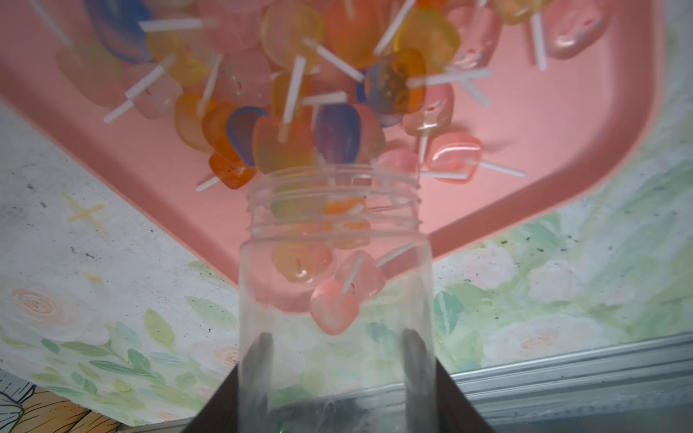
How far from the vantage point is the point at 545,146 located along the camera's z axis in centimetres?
11.7

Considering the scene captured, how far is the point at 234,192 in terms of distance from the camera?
0.456 feet

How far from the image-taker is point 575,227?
144mm

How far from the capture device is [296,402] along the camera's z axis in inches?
2.37

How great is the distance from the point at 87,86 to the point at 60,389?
421 millimetres

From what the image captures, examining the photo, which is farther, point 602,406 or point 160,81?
point 602,406

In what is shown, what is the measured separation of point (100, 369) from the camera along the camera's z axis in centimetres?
27.7

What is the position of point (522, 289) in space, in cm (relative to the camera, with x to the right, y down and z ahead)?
(13.0, 5.3, 17.3)

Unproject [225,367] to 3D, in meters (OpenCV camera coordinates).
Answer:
(-0.119, 0.155, 0.255)

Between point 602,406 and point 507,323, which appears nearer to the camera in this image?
point 507,323

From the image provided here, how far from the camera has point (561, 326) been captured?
0.192 meters

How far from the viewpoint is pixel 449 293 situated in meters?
0.179

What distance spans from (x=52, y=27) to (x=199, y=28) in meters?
0.063

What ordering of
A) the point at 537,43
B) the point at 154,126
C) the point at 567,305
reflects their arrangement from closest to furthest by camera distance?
the point at 537,43, the point at 154,126, the point at 567,305

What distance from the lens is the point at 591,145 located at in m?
0.114

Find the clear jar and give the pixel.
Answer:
[334, 270]

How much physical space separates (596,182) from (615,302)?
0.417ft

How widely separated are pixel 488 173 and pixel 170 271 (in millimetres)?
221
